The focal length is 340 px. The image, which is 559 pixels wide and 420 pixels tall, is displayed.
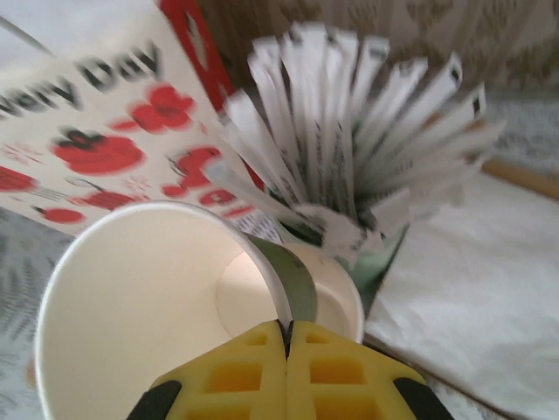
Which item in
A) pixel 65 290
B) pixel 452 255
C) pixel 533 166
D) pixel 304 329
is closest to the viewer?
pixel 304 329

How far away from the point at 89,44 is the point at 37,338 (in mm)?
135

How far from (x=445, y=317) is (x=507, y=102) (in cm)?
29.6

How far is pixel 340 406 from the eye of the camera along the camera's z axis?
58mm

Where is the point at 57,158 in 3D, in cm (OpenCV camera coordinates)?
(-15.5, -3.5, 23.3)

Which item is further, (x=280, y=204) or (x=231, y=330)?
(x=280, y=204)

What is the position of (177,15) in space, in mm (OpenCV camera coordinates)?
(-59, -110, 191)

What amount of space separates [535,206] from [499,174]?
43 millimetres

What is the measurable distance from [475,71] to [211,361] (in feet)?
1.62

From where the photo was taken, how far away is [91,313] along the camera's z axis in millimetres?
124

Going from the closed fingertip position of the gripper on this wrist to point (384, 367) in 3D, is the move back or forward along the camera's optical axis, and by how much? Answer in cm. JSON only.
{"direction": "back", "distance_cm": 2.7}

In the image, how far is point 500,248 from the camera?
1.009ft

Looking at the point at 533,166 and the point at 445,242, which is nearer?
the point at 445,242

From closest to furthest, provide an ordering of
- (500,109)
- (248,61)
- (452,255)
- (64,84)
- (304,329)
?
(304,329) → (64,84) → (452,255) → (500,109) → (248,61)

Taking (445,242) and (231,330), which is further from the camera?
(445,242)

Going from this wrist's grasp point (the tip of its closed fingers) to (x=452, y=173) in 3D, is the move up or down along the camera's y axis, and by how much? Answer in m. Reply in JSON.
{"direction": "up", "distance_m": 0.054}

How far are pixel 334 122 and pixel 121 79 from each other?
13.1 centimetres

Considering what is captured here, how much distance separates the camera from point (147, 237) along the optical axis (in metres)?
0.13

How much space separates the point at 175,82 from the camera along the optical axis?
0.654ft

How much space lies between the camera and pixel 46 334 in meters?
0.11

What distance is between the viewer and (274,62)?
212 millimetres

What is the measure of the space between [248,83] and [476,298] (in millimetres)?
402

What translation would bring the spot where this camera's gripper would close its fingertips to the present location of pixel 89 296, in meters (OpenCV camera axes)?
(-0.071, -0.004, 0.029)

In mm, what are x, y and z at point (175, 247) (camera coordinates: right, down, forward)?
(-45, 16, 143)

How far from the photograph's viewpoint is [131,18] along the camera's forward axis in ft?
0.54

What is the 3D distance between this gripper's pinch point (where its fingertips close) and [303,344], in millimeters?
18

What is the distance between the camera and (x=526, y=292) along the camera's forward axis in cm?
28.9
